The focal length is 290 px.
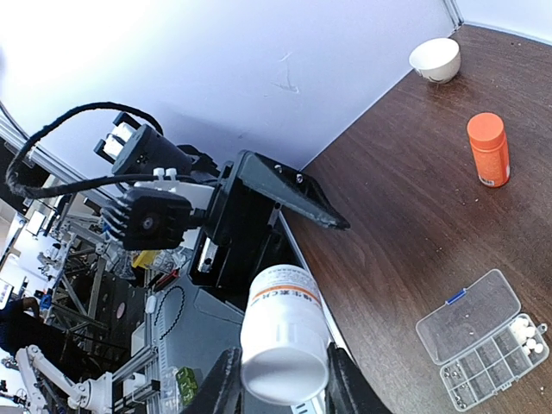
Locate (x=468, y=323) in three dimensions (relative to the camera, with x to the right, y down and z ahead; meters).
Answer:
(0.238, 0.150, 0.296)

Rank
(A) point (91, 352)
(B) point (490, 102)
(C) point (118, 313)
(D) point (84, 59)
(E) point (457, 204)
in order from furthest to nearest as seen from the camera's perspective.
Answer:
(C) point (118, 313)
(A) point (91, 352)
(D) point (84, 59)
(B) point (490, 102)
(E) point (457, 204)

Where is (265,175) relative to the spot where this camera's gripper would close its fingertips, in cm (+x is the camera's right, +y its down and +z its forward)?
(-1.1, -7.2, 8.8)

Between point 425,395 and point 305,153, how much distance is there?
0.60m

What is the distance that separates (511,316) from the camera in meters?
0.26

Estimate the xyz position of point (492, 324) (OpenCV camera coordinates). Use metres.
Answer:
(0.261, 0.148, 0.274)

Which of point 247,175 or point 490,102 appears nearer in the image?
point 247,175

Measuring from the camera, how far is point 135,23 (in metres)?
0.47

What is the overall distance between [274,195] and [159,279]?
81.2 cm

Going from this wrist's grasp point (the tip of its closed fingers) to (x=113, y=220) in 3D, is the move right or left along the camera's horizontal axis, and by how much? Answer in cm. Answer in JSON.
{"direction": "left", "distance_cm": 9.5}

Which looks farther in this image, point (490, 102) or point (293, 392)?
point (490, 102)

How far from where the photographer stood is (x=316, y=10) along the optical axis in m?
0.55

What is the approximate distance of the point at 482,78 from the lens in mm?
461

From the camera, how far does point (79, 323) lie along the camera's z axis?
272.6 cm

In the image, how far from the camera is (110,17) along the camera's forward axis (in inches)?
17.32

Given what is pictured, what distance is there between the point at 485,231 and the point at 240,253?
0.34m

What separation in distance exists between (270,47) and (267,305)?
61.3cm

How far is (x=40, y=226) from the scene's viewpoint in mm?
3217

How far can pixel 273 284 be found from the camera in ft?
0.37

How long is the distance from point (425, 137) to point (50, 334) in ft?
9.57

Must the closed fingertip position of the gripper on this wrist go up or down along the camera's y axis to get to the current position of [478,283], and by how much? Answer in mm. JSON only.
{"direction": "down", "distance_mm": 48}

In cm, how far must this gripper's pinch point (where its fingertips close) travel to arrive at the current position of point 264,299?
2.4

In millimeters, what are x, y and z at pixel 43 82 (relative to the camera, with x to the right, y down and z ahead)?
(-518, -267, 455)

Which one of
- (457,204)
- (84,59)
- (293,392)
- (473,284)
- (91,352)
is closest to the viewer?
(293,392)

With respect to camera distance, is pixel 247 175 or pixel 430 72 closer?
pixel 247 175

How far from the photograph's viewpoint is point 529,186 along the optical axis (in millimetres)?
317

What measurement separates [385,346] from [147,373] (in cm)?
67.5
